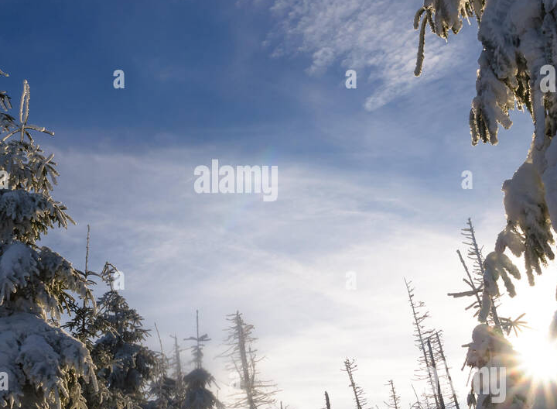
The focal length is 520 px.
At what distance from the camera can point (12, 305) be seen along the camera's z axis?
10.00 m

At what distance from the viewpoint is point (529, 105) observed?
7.17 metres

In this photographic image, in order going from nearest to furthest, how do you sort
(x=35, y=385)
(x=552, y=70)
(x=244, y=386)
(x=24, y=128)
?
(x=552, y=70), (x=35, y=385), (x=24, y=128), (x=244, y=386)

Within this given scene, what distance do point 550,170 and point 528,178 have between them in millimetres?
796

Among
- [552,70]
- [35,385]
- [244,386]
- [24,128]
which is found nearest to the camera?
[552,70]

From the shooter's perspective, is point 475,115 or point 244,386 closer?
point 475,115

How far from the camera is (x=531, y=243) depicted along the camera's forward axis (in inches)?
244

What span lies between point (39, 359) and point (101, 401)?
8.03ft

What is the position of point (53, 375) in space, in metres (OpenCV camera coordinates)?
(-3.89, 2.94, 8.59)

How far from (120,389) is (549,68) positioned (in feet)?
60.6

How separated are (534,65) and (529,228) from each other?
1811 mm

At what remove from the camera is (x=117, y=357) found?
20001 mm

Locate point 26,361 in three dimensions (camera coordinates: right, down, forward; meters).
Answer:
(-4.43, 2.75, 8.70)

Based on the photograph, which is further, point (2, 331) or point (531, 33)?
point (2, 331)

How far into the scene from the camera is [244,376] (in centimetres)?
4054

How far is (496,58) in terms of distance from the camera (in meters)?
6.41

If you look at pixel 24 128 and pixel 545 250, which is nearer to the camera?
pixel 545 250

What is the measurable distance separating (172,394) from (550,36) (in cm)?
2026

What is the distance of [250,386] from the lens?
3747cm

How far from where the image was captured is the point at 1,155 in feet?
35.9

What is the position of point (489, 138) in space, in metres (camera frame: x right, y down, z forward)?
(2.56, -0.81, 6.68)

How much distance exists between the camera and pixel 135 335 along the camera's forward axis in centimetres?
2130

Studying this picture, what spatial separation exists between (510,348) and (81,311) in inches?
594
